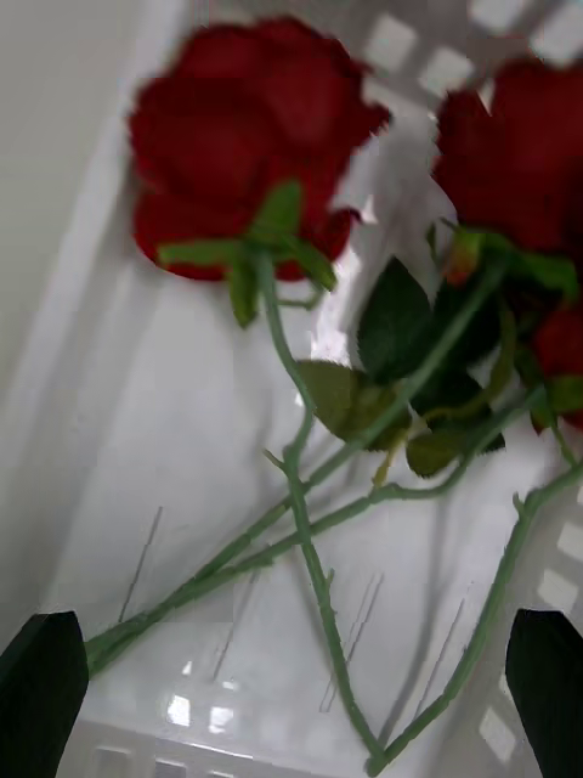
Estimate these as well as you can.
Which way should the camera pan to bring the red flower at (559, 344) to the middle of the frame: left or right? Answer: right
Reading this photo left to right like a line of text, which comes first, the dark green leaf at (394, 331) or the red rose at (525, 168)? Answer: the dark green leaf
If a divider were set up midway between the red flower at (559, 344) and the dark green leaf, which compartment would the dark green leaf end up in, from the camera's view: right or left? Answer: left
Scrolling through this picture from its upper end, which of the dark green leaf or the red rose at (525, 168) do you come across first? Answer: the red rose
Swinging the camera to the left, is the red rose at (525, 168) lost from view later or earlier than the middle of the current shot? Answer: earlier
